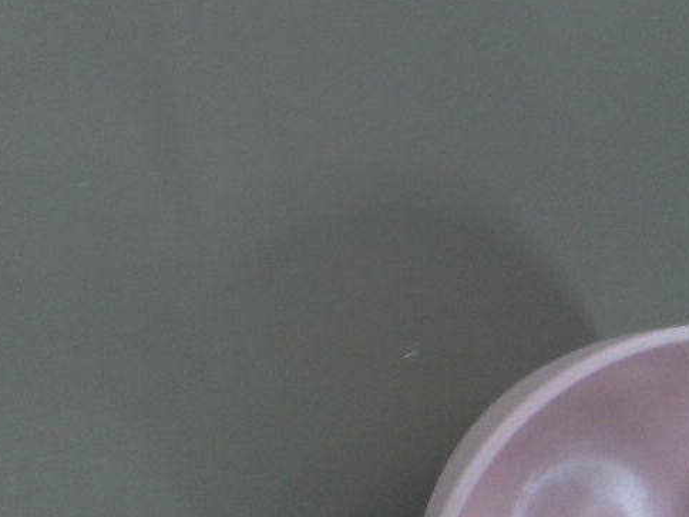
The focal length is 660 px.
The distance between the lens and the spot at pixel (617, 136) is 222 millimeters.
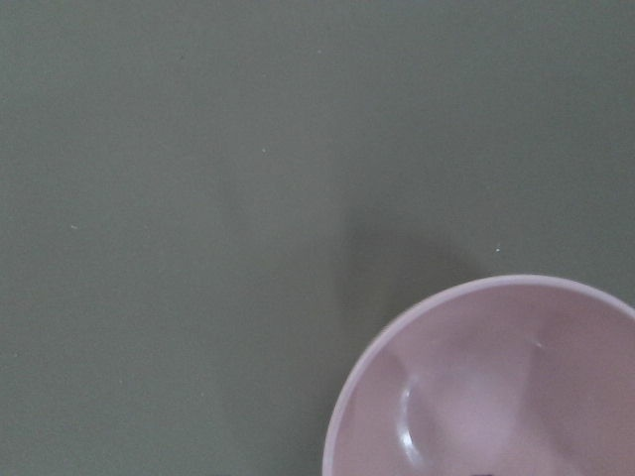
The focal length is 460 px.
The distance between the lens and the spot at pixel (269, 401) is 207 millimeters.
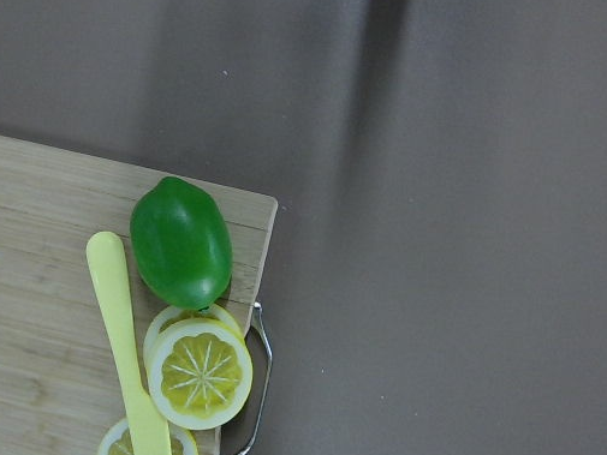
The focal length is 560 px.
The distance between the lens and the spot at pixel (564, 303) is 335 millimeters.
